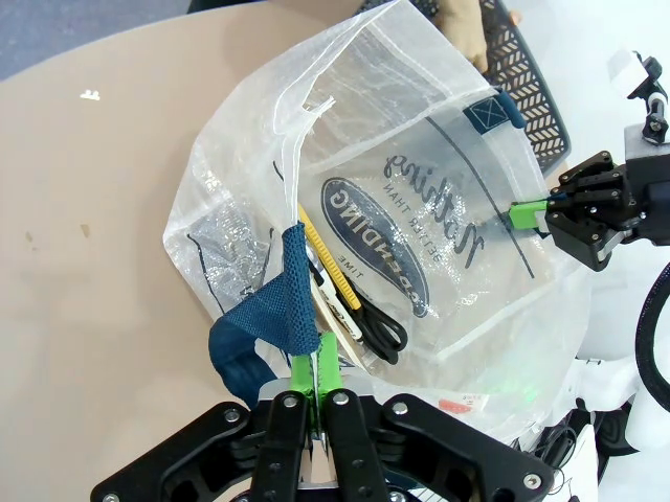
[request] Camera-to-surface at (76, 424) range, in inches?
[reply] 11.3 inches
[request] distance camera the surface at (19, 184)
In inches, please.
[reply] 10.7 inches
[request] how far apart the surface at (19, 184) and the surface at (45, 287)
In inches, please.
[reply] 4.3 inches
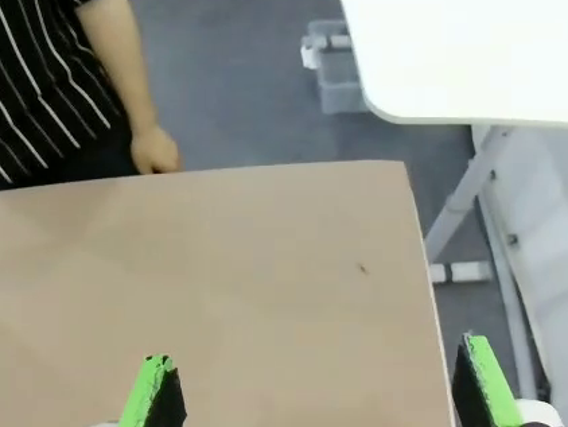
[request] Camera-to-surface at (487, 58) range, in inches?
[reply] 27.4 inches
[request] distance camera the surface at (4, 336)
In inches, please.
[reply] 20.8 inches
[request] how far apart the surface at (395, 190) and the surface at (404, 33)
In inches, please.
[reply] 10.8 inches
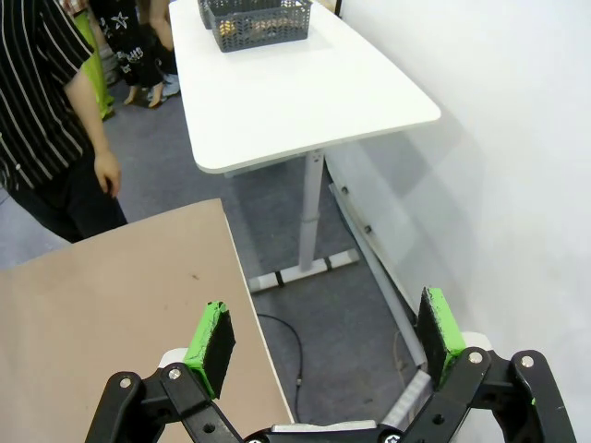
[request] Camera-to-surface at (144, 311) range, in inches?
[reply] 20.5 inches
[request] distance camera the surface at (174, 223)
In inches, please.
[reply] 24.8 inches
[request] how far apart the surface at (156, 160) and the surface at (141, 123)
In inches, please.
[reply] 20.2 inches
